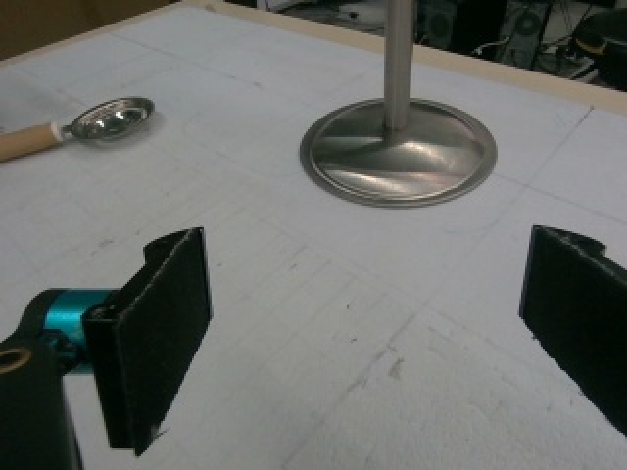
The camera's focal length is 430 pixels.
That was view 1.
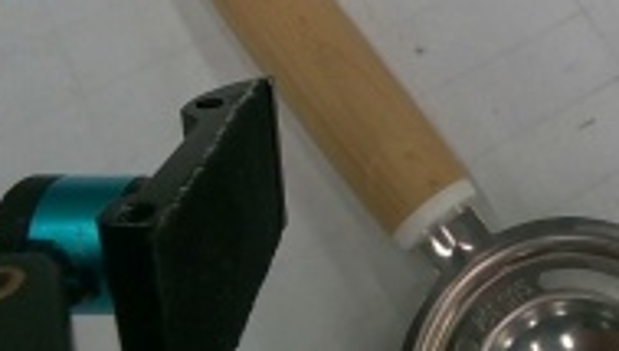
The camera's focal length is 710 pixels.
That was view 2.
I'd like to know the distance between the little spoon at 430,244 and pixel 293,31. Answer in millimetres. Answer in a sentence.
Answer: My estimate is 56 mm.
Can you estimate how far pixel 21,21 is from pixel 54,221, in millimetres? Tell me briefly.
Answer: About 125 mm apart.
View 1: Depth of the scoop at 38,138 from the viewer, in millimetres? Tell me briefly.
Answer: Looks like 365 mm.
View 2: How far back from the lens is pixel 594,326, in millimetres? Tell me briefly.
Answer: 143 mm from the camera.
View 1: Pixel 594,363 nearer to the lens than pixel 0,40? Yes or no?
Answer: yes
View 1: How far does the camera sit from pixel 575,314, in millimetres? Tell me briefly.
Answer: Looks like 82 mm.
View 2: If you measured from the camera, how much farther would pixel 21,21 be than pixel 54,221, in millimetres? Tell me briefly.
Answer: About 108 mm.
